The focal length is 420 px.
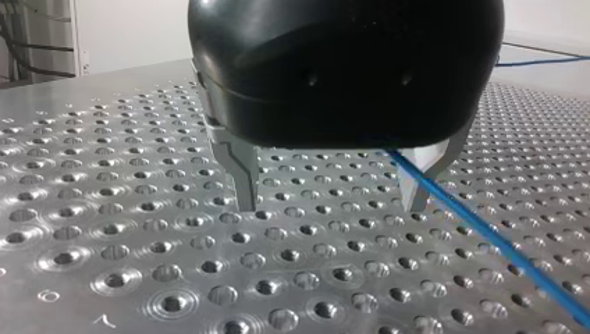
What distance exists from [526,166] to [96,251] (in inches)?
10.45

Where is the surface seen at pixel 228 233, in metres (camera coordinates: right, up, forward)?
(-0.027, -0.020, 0.159)

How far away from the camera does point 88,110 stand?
253 millimetres

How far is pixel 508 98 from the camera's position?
1.656 ft

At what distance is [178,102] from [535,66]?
986mm

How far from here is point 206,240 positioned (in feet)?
0.504

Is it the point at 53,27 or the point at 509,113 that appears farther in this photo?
the point at 53,27

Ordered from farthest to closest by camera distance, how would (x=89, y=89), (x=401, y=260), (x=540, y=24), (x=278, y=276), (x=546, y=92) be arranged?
(x=540, y=24) > (x=546, y=92) > (x=89, y=89) > (x=401, y=260) > (x=278, y=276)

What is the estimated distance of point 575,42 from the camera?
1140 mm

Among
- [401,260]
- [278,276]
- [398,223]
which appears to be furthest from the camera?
[398,223]

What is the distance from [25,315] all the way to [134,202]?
0.064m

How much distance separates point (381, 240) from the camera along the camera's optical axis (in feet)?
0.566

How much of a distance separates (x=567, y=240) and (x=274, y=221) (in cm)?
13.6

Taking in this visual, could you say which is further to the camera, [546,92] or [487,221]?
[546,92]

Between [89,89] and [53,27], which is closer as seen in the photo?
[89,89]

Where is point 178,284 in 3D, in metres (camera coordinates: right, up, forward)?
(-0.037, -0.032, 0.130)

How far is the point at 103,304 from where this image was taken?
0.118m

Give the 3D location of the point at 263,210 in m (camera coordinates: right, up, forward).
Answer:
(-0.015, -0.013, 0.179)

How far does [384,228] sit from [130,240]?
0.100 m

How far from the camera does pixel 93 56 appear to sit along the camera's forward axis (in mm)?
1488

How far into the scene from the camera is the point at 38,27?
173.6 centimetres

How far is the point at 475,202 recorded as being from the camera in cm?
21.8

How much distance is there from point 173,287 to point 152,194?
6.0 centimetres
